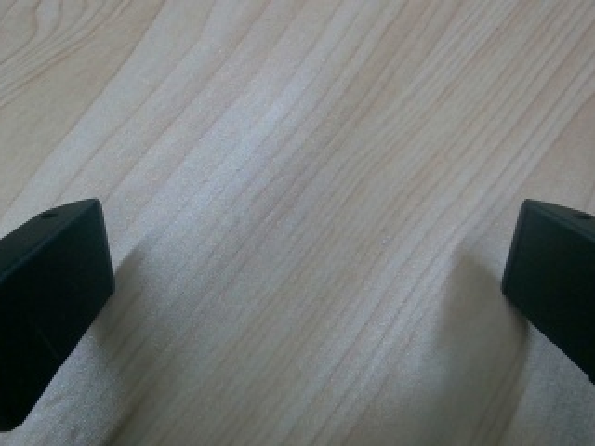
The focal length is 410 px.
Input: How far away does point <140, 407> sit from the point where this was shot? Reply in plain English.
Output: 8.4 cm or so.
Input: distance from camera to point <52, 138>? Reply in plain English.
Output: It's about 10.8 cm away.
Input: I need to know which is nearer the camera, point <389, 307> or point <82, 38>. Reply in plain English.
Output: Point <389, 307>.
Input: camera to point <279, 275> distance pls
Reply in plain English.
Output: About 9.6 cm.
Input: Please tell me the depth of point <2, 251> as seen from the camera. Reply in plain English.
Output: It's roughly 6.0 cm from the lens.
Input: what depth is point <311, 175> at
Reply in plain English.
Output: The depth is 10.7 cm.
